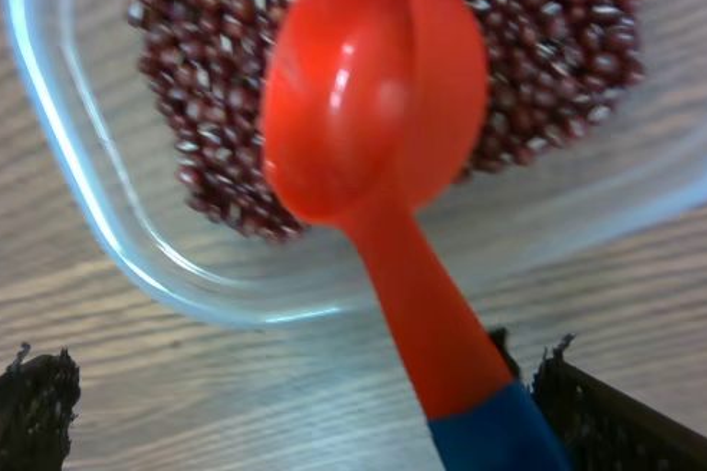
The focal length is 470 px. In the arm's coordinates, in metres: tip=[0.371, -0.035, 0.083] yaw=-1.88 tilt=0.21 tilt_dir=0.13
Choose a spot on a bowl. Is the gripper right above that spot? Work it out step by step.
Bowl: pixel (683, 140)
Going straight down, the gripper lands at: (330, 245)
Error right in the image ≈ 0.121 m
Error up in the image ≈ 0.043 m
Image right, in the arm's axes = (cos(yaw), sin(yaw)) = (cos(-1.88), sin(-1.88)) = (-0.304, -0.953)
Image up, in the arm's axes = (-sin(yaw), cos(yaw)) = (0.953, -0.304)
Move = error right · image right + error up · image up = 0.121 · (-0.304, -0.953) + 0.043 · (0.953, -0.304) = (0.004, -0.128) m
Goal = tip + move = (0.371, -0.035) + (0.004, -0.128) = (0.375, -0.163) m
Length of the move = √(0.004² + (-0.128)²) = 0.128 m
Lined up (within 0.02 m)? 0.128 ≥ 0.02, so no
